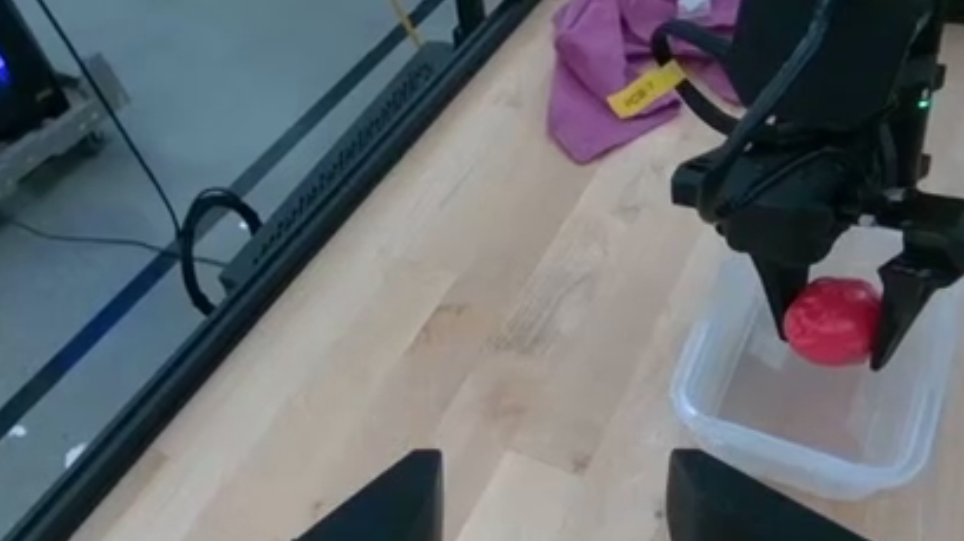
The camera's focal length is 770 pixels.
Q: Estimate the left/right move needed to align the gripper with the red fruit near column 830, row 322. (in centimeters) A rough figure will do.
A: right by 16 cm
Q: Ignoring left-right and up-down, how far ahead of the fingers along the gripper's axis is the red fruit near column 830, row 322, in centimeters? A rough figure will do.
A: about 27 cm
